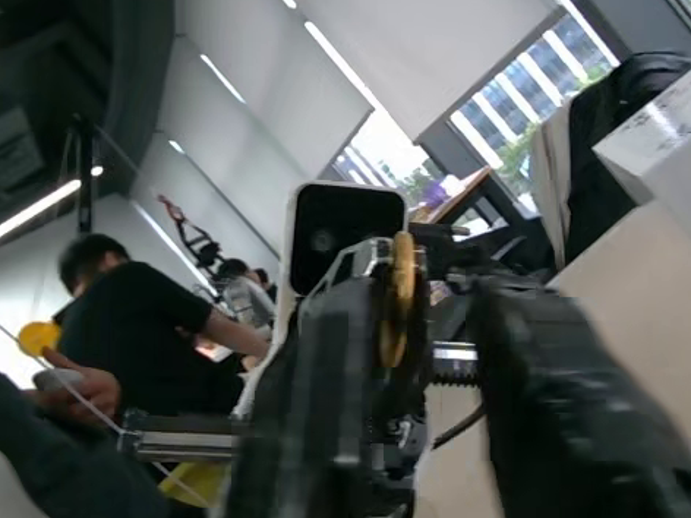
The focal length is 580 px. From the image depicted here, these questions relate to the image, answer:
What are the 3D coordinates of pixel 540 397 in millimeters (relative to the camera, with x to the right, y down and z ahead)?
(22, 16, 65)

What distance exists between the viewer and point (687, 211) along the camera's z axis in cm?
23.5

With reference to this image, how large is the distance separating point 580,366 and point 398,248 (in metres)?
0.039

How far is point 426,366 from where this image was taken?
100 millimetres

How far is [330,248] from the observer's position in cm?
20.1

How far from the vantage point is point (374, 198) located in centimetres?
20.4

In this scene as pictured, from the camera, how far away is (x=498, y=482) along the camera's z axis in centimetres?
7.6

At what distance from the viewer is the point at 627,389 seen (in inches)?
2.51

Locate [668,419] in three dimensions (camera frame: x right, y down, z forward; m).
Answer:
(0.036, 0.018, 0.062)

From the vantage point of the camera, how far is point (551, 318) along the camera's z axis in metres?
0.074

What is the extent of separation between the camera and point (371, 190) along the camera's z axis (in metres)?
0.204

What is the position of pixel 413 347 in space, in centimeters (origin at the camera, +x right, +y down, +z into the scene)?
(1.1, 1.4, 9.3)

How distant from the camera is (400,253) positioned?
0.096m
